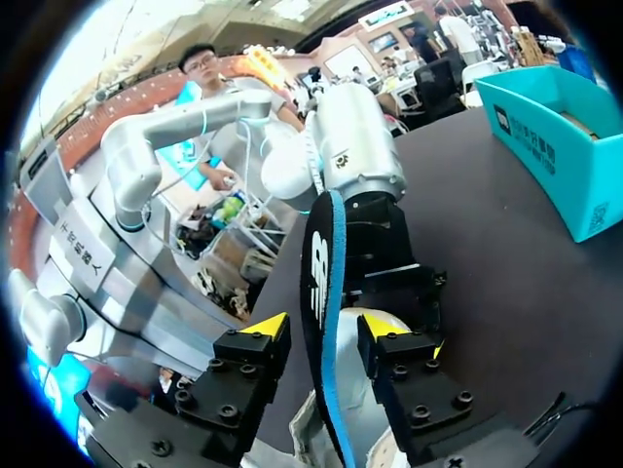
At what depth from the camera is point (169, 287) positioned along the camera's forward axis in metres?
0.564

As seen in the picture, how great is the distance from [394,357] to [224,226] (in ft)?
7.016

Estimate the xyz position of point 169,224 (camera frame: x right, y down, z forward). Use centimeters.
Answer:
(-51.0, -5.0, 53.2)

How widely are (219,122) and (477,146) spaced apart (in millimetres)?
634

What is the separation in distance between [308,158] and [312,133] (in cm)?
3.8

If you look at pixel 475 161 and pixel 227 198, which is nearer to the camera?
pixel 475 161

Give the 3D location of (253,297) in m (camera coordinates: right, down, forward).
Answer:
(-0.670, 0.543, 1.789)

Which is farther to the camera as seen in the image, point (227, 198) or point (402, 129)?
point (227, 198)

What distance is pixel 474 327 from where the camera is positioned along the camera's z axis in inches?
6.54

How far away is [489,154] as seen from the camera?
29.8cm

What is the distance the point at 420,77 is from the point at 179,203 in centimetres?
278.0

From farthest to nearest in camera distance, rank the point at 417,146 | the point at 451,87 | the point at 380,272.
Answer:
the point at 451,87 > the point at 417,146 > the point at 380,272

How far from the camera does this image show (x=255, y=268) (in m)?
1.912

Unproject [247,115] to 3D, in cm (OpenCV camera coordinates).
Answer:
(-21.9, -35.2, 47.5)

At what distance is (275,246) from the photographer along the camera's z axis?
2162mm

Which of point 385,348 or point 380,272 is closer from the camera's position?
point 385,348

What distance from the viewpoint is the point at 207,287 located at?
207.0 centimetres

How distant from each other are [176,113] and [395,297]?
57.5 cm

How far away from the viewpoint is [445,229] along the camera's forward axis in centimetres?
28.1

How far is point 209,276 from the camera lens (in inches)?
80.84

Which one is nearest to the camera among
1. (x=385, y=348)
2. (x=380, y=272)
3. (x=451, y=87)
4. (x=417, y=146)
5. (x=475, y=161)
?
(x=385, y=348)

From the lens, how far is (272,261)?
202.1 cm

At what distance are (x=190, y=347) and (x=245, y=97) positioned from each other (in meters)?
0.803
